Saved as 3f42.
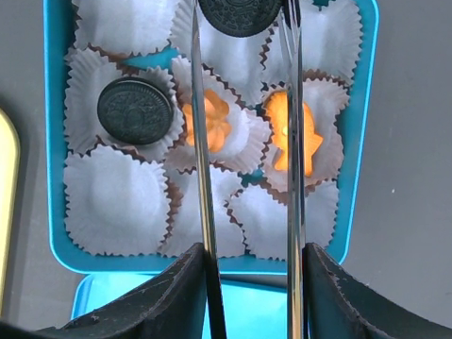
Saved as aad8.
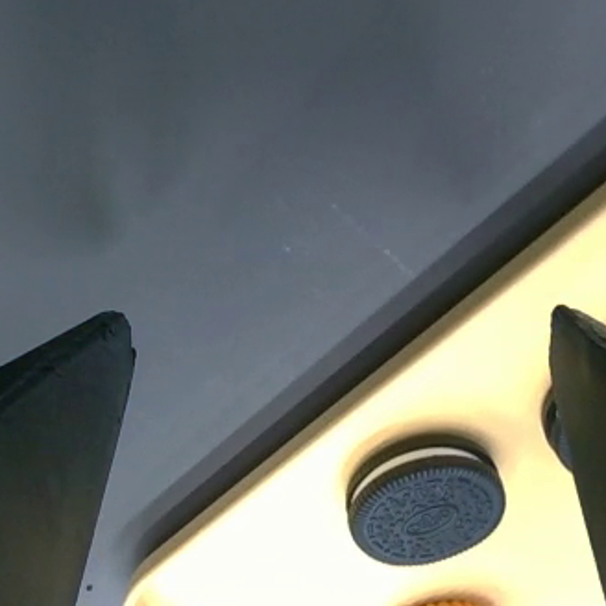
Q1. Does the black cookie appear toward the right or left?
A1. right

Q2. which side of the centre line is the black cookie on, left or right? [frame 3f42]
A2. left

